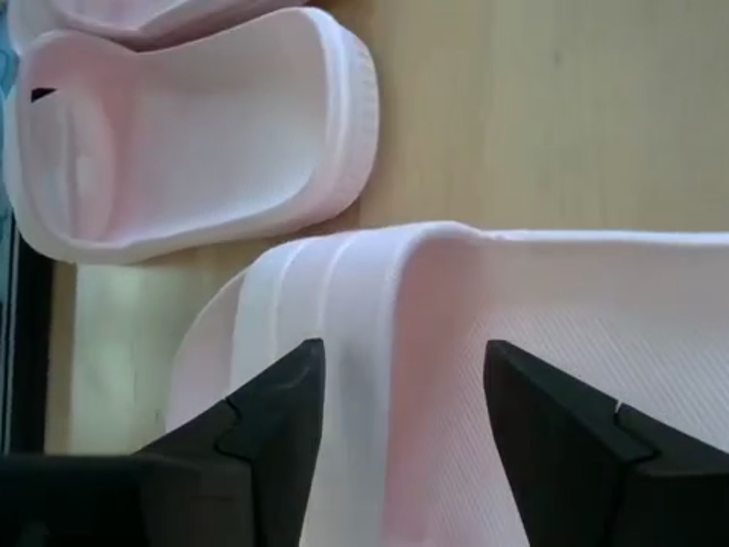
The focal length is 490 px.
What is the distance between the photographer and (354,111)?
15.6 cm

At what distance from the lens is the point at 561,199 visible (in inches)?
5.52

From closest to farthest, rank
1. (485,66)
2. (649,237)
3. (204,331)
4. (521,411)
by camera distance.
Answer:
(521,411)
(649,237)
(485,66)
(204,331)

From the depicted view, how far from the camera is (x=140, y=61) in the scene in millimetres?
222

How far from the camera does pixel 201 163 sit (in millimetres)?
203

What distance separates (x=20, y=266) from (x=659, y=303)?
1.132ft

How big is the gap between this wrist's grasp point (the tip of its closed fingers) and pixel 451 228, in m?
0.041

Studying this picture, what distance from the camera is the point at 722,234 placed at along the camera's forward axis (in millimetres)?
116

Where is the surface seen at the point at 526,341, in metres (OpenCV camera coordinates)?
(0.046, 0.019, 0.139)

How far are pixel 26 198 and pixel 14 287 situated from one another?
11.7cm

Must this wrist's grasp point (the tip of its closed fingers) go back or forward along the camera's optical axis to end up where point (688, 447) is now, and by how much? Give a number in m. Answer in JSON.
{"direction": "back", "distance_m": 0.048}

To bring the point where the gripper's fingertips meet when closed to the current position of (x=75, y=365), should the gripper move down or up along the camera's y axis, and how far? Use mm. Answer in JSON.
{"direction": "down", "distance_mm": 33}

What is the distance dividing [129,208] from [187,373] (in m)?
0.083

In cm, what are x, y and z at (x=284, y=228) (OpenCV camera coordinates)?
(-2.9, -1.6, 18.2)

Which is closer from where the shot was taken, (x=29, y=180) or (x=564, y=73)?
(x=564, y=73)

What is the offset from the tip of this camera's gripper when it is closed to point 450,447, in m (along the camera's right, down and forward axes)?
(0.016, 0.033, 0.040)

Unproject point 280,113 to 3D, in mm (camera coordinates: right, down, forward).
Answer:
(-31, -59, 180)

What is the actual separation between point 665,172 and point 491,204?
0.153 feet

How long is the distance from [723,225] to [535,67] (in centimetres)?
6.8

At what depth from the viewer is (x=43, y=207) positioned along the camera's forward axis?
221 millimetres

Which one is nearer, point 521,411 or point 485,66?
point 521,411

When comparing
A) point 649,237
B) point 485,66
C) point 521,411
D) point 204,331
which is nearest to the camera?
point 521,411

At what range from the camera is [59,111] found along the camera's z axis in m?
0.226

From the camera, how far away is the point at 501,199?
0.492 feet

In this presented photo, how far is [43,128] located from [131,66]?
0.162 ft

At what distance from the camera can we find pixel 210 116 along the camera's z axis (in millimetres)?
201
